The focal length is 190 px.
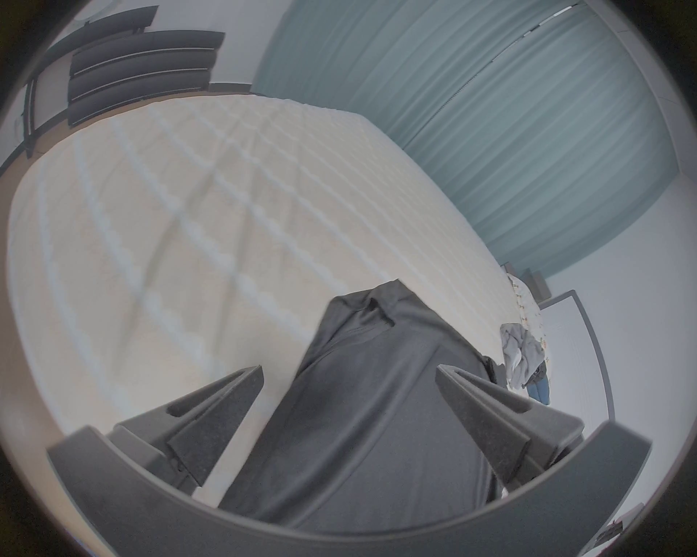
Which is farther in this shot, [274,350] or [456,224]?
[456,224]

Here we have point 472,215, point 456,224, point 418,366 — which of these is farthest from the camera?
point 472,215

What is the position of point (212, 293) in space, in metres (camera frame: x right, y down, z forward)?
(-0.125, 0.014, 0.151)

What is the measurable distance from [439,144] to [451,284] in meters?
1.29

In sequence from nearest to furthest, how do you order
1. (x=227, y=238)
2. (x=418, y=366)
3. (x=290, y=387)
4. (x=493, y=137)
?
(x=290, y=387) < (x=227, y=238) < (x=418, y=366) < (x=493, y=137)

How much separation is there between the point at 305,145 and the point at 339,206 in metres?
0.19

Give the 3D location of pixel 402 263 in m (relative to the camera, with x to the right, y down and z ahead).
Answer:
(0.102, -0.028, 0.346)

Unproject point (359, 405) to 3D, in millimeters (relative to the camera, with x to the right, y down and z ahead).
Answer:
(12, 133, 174)

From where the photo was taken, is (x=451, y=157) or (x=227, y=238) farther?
(x=451, y=157)

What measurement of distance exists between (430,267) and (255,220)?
36.3cm

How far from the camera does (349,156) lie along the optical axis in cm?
45.3

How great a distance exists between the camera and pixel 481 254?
0.81 metres

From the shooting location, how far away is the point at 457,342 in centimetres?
30.5

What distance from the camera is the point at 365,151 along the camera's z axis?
55.1cm

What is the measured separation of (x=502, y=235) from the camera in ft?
4.25

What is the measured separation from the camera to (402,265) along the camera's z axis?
1.128ft

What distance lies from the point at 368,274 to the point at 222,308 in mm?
196

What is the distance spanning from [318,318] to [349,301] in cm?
4.4

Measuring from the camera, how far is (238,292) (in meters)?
0.17

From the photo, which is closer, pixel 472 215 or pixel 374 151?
pixel 374 151

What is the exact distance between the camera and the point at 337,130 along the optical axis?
53.2cm

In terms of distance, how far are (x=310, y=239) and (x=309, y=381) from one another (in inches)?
6.77

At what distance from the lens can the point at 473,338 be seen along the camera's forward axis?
390mm
